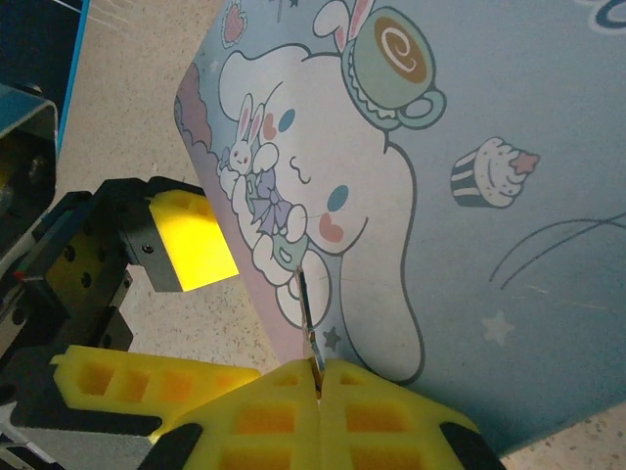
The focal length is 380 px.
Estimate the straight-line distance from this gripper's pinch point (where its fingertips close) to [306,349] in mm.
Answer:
9

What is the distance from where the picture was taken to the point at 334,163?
105 millimetres

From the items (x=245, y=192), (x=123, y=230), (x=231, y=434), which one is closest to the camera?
(x=231, y=434)

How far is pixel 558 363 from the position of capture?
65 mm

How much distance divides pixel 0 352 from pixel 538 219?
0.16m

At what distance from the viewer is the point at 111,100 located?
451mm

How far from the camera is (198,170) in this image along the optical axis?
0.497 ft

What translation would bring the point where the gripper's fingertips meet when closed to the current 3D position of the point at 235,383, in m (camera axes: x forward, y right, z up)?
(0.031, -0.027, -0.012)

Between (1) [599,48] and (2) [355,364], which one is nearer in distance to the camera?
(1) [599,48]

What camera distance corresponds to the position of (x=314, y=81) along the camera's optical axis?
0.367 ft

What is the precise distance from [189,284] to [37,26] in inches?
24.65

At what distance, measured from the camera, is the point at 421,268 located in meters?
0.09

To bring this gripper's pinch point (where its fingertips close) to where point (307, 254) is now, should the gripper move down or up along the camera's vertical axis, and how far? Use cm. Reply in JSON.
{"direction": "up", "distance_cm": 3.0}

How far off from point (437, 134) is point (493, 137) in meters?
0.01

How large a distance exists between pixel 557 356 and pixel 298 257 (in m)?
0.07

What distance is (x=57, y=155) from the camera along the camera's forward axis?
0.14m

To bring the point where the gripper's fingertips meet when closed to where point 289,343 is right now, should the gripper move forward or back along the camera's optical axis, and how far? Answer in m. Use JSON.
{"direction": "forward", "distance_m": 0.018}

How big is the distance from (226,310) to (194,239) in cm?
8.3

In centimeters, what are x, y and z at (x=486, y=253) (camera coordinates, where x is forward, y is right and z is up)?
(7.6, 3.4, -0.3)

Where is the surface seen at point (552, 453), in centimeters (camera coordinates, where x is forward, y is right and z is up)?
(12.7, 7.9, -7.2)

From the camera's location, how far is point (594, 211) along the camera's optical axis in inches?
2.52

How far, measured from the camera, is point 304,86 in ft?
0.38

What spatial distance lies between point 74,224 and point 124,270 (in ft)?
0.13

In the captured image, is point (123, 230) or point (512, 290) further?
point (123, 230)

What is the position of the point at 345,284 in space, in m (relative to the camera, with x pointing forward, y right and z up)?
(0.098, 0.008, -0.012)

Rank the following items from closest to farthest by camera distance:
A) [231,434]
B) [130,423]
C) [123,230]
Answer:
[231,434], [130,423], [123,230]

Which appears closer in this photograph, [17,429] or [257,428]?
[257,428]
